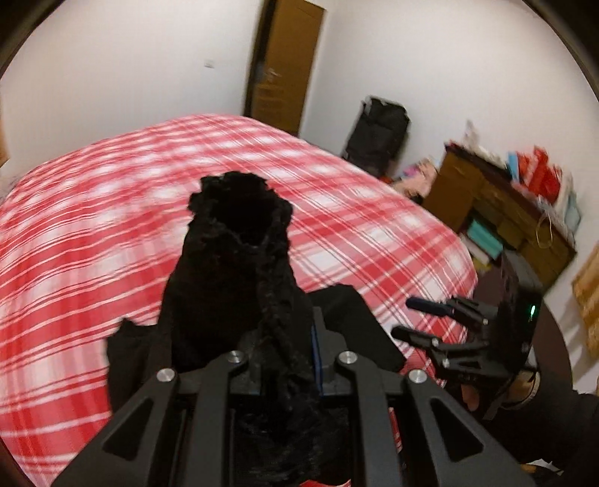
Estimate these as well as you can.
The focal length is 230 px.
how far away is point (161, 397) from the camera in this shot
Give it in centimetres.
5.3
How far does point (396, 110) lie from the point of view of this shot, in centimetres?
166.5
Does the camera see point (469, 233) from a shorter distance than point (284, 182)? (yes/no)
No
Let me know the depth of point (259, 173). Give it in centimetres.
61.7
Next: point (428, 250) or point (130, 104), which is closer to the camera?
point (428, 250)
